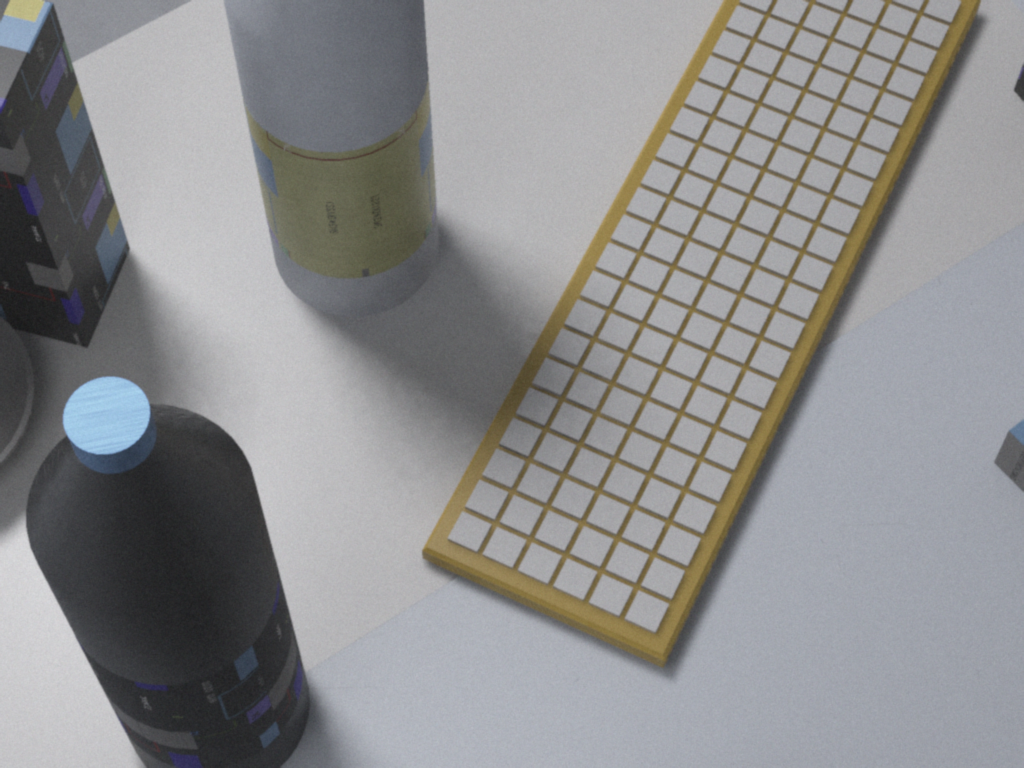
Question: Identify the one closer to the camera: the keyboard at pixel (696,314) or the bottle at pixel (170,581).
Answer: the bottle

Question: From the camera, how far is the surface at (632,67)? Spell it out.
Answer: forty-seven inches

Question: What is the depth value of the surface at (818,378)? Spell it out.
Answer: forty-three inches

